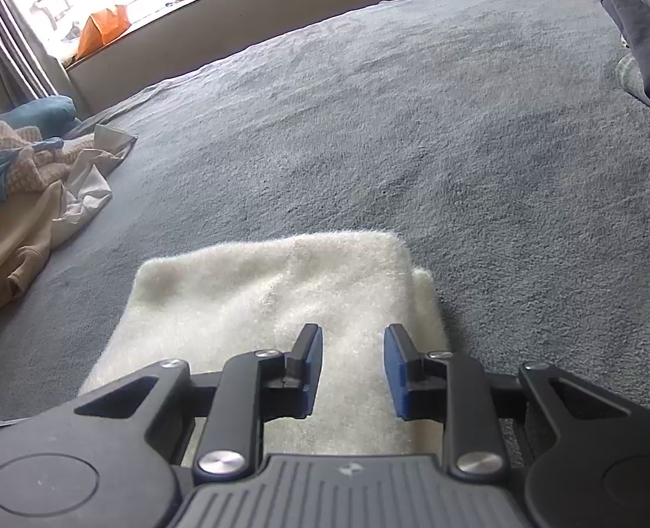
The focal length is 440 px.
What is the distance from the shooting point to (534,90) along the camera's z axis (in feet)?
1.31

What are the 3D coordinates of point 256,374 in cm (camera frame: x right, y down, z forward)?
(-1.4, 2.2, 8.7)

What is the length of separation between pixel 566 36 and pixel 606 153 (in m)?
0.31

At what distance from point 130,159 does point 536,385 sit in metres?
0.72

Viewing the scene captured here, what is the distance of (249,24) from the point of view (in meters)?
1.52

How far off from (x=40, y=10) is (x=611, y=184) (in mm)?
2753

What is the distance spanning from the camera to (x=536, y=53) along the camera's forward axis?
0.47 m

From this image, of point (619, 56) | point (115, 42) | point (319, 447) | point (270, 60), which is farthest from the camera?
point (115, 42)

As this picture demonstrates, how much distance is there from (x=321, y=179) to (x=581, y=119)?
0.25m

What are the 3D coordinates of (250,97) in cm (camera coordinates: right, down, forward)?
(-12.3, -26.7, 67.1)

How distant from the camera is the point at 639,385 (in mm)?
178

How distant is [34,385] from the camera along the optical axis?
0.35 m

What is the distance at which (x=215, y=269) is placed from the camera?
0.30 m

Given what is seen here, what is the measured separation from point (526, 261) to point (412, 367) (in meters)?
0.20

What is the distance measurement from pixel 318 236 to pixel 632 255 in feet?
0.66

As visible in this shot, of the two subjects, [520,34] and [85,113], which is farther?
[85,113]

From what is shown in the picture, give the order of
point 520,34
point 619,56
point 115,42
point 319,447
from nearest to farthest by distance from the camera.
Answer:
1. point 319,447
2. point 619,56
3. point 520,34
4. point 115,42

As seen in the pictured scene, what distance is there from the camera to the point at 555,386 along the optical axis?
0.251 ft

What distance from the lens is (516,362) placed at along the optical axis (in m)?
0.22

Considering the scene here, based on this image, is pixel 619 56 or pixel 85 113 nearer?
pixel 619 56

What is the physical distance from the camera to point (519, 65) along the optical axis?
1.494 ft

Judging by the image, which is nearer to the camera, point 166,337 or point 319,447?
point 319,447

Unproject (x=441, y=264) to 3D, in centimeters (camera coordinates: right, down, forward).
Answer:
(7.8, 0.0, 28.7)
